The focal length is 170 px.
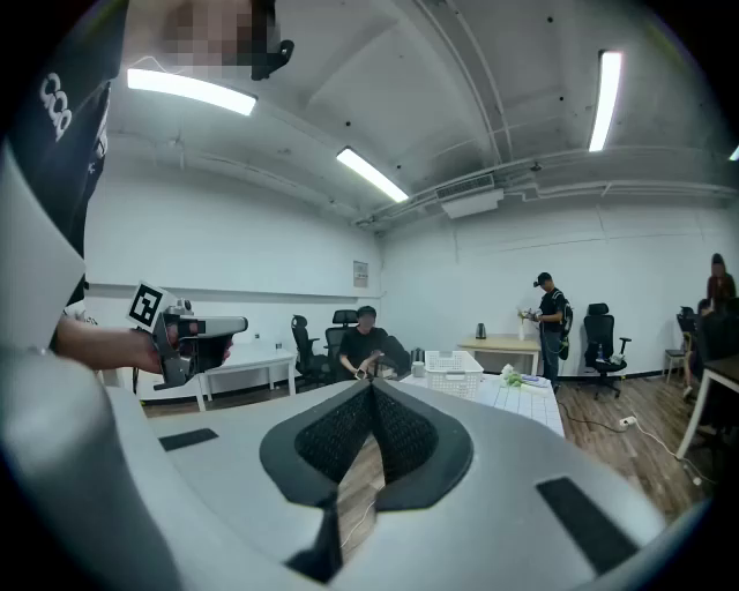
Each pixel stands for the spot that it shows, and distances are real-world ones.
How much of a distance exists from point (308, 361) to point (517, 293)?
10.910 feet

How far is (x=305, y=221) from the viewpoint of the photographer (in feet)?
9.207

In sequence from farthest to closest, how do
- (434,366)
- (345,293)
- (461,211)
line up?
(345,293) > (461,211) > (434,366)

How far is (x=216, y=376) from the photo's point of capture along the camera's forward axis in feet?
5.769

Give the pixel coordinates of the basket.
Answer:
(453, 373)

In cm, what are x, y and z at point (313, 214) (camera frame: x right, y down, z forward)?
(-104.3, -148.5, 292.4)

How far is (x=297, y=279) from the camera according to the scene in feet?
8.856

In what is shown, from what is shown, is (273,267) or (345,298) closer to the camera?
(273,267)

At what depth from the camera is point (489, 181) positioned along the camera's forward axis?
74.73 inches

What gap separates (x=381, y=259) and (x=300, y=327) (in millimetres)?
2694

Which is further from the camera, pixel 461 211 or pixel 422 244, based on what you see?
pixel 422 244

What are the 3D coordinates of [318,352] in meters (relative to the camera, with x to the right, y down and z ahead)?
(-0.932, 1.006, 2.937)

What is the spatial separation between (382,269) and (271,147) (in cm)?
323.1

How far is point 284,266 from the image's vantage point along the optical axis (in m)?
2.545

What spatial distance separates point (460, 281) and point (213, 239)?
12.921ft

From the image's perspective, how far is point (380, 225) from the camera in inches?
150.46

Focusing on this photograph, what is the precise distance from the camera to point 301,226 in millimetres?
2758

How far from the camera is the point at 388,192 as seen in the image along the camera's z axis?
2213 mm
